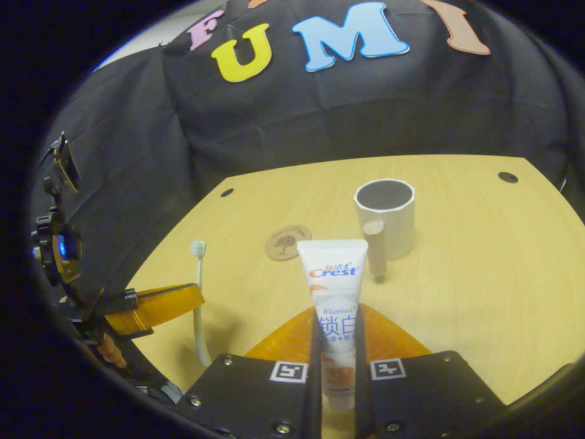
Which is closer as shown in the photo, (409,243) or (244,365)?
(244,365)

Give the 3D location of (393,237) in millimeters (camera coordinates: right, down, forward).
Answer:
(121, 25, 227)

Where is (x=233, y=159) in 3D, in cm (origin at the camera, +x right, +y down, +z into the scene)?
(-27.9, -30.7, 88.3)

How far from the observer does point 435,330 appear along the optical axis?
0.502 ft

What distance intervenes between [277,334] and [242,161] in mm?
876

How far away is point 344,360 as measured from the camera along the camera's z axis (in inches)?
4.14

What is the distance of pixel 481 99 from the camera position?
29.4 centimetres

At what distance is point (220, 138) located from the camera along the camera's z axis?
0.835 m

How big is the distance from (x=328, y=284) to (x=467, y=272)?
0.690ft

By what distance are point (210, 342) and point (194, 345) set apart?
4.5 centimetres

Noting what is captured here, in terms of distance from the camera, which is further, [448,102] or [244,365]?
[448,102]

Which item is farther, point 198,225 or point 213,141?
point 213,141

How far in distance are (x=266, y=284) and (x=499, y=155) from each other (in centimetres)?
74.8

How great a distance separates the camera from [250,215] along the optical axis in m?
0.502

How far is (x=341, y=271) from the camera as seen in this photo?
4.80 inches

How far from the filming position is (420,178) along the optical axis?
389 mm

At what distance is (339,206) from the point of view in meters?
0.411

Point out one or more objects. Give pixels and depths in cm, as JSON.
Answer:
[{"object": "toothbrush", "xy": [199, 322], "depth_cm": 19.0}, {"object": "toothpaste", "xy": [334, 287], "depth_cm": 12.2}, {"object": "cup", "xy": [385, 217], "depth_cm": 21.2}, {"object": "desktop", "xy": [502, 287], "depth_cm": 13.9}, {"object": "coaster", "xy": [288, 241], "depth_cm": 37.1}]
